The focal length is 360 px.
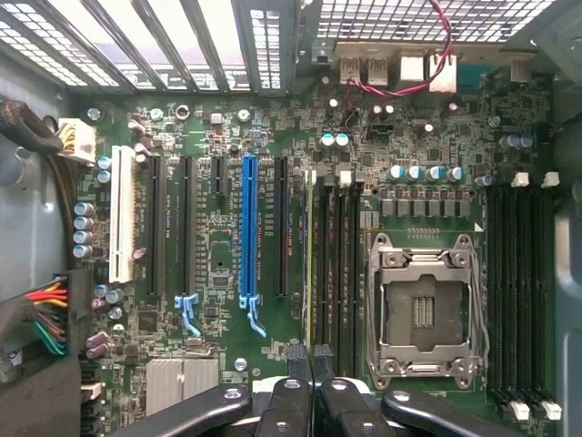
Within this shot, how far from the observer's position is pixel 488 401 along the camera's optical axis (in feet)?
0.781

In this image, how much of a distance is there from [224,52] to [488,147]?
0.184 m

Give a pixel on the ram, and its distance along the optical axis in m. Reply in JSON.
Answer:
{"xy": [309, 256], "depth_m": 0.235}

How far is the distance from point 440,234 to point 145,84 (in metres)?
0.215

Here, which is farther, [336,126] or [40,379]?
[336,126]

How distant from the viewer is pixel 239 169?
0.784ft

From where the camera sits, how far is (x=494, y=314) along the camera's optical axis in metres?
0.236

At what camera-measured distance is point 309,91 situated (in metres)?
0.242

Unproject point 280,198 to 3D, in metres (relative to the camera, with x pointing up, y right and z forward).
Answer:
(0.016, -0.006, 0.235)

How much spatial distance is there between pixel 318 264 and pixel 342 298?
2.7 centimetres

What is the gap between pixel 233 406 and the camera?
8.2cm

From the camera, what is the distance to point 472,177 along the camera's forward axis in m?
0.242

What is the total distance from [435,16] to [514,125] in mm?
108

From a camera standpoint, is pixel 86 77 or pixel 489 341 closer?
pixel 86 77

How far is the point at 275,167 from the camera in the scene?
234 mm

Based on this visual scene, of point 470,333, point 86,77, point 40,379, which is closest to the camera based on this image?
point 40,379

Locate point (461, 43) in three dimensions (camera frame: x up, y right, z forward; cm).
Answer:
(10.5, 10.0, 20.7)

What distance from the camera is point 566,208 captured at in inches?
9.29
